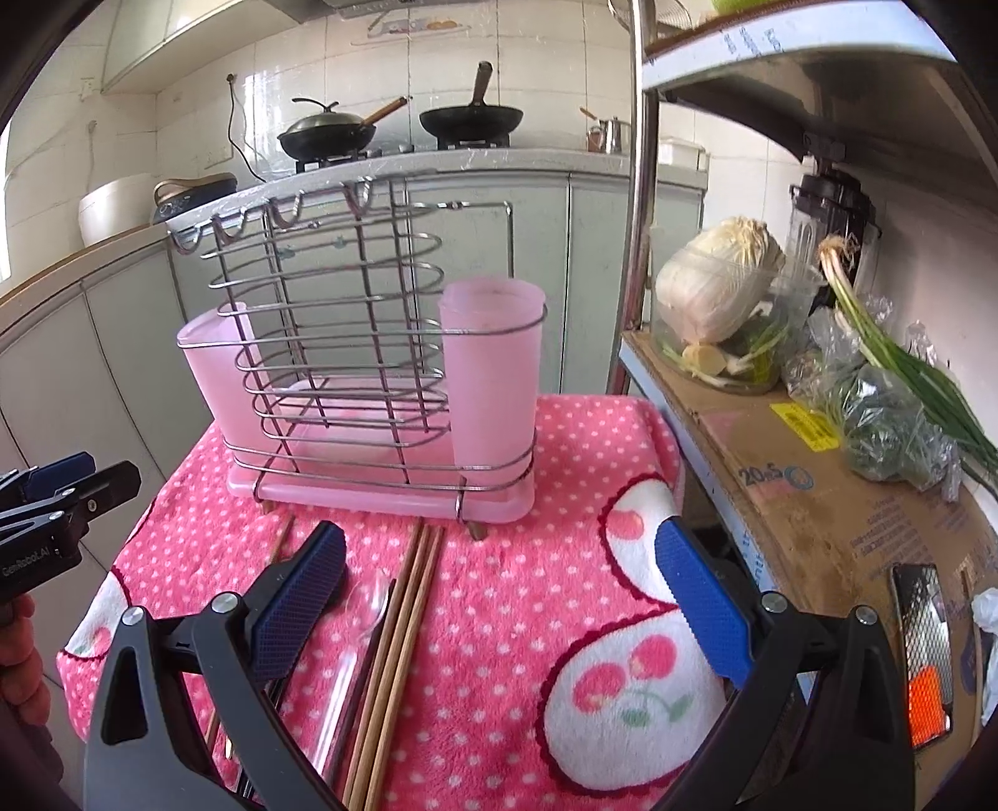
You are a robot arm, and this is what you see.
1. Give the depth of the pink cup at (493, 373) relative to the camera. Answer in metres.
Estimated at 0.209 m.
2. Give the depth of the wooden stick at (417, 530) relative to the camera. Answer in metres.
Estimated at 0.278 m.
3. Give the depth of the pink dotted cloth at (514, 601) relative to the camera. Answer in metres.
Estimated at 0.231 m.
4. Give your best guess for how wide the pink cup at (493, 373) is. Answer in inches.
About 2.1 in across.
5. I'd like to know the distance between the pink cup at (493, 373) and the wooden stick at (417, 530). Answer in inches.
About 5.7 in.
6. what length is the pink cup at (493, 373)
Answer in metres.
I'd say 0.138 m.
